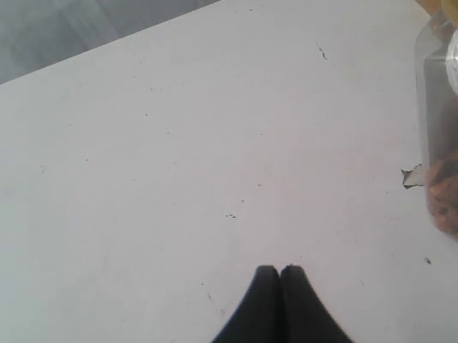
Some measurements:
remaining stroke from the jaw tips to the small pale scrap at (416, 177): 18.4 centimetres.
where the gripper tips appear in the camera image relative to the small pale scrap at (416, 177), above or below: Below.
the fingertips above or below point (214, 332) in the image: Above.
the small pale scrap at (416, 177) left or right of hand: Right.
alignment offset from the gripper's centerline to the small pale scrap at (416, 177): Right 10.0 centimetres; down 2.9 centimetres.
